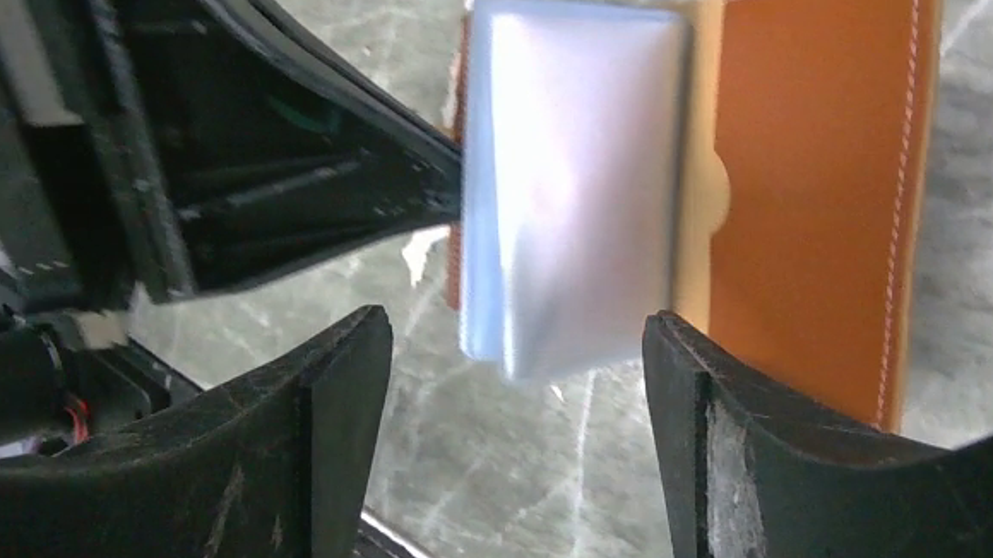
Does aligning the hand with the pale grey VIP card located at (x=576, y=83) involve moving right?
Yes

Tell me if the card holder located at (x=796, y=172) is further right than the fingers.
Yes

Could you estimate how far the pale grey VIP card is from the camera (millimetres)? Digits only.
168

How far forward is the card holder located at (x=796, y=172), measured from the fingertips along where the gripper points (millimetres)? Digits only.
29

